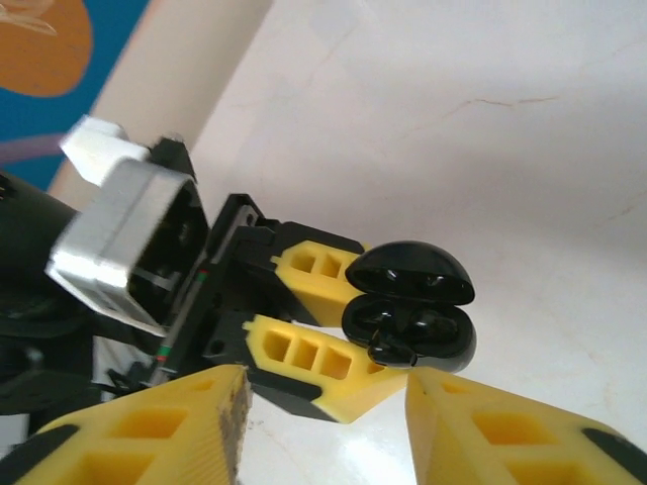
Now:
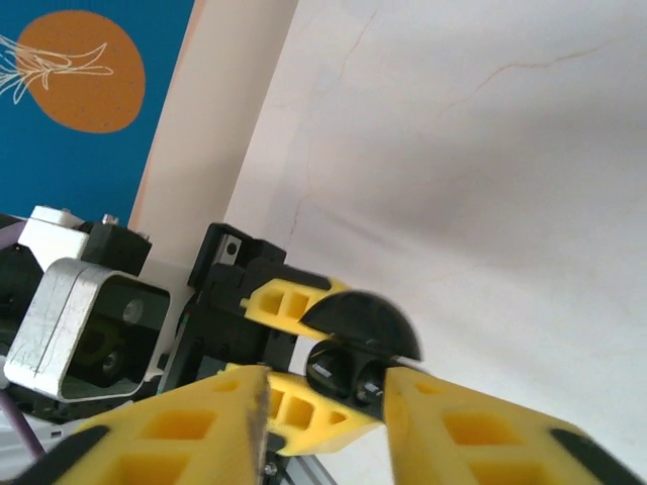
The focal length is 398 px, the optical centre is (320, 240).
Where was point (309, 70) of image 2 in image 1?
[275, 74]
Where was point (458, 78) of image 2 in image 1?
[427, 104]
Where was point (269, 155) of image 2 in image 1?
[220, 152]
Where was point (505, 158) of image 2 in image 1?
[467, 183]
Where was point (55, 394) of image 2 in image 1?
moved
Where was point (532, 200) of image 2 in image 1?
[489, 225]
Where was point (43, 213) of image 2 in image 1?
moved
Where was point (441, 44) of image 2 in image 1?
[413, 71]
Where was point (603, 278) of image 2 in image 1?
[549, 303]
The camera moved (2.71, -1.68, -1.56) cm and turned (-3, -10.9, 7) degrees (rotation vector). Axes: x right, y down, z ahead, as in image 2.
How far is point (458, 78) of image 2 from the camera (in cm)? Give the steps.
In image 1: (427, 104)
Lens distortion: small
Corrected for the turn = (427, 104) rotated by (3, 10.9, -7) degrees = (496, 52)
Parallax in x = 496 - 458 = 38 px
Pixels from centre = 496 - 320 = 176 px
Depth = (focal length * move right - pixels from centre * move ahead) / parallax = (398 * 2.71 - 176 * (-1.56)) / 38 = (1078.58 - (-274.56)) / 38 = 1353.14 / 38 = 35.6 cm
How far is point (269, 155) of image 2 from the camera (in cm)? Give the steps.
In image 1: (220, 152)
Lens distortion: small
Corrected for the turn = (220, 152) rotated by (3, 10.9, -7) degrees = (286, 141)
Parallax in x = 286 - 269 = 17 px
Pixels from centre = 286 - 320 = -34 px
Depth = (focal length * move right - pixels from centre * move ahead) / parallax = (398 * 2.71 - (-34) * (-1.56)) / 17 = (1078.58 - 53.04) / 17 = 1025.54 / 17 = 60.3 cm
